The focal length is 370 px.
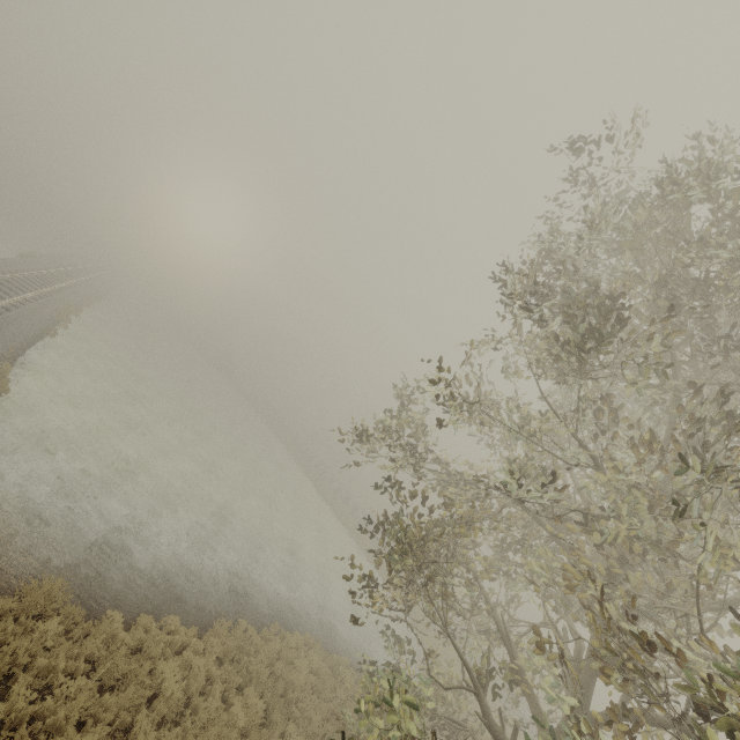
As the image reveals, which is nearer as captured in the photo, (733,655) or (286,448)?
(733,655)

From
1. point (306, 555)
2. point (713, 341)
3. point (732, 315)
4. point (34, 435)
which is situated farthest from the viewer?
point (306, 555)

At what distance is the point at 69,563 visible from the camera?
32.5ft

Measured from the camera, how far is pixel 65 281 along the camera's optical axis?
34.6m

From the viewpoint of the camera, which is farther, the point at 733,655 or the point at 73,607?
the point at 73,607

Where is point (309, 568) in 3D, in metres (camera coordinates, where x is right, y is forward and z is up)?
(-3.47, 21.12, -11.32)

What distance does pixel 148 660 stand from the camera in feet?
28.6

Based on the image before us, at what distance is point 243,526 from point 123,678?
1164 centimetres

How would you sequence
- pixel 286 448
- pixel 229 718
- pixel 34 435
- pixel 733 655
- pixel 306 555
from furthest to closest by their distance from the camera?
pixel 286 448 → pixel 306 555 → pixel 34 435 → pixel 229 718 → pixel 733 655

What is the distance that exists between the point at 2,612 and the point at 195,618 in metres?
5.21

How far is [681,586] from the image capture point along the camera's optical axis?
5.26 meters

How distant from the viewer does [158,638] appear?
9.37 m

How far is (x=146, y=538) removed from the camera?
13.1 m

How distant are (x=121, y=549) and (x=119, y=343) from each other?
2945 cm

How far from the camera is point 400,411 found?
11891 millimetres

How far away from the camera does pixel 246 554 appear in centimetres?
1728

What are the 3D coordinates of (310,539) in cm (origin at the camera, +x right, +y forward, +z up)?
(-414, 2572, -1177)

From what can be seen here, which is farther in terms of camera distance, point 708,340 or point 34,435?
point 34,435

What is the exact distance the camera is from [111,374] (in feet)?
86.9
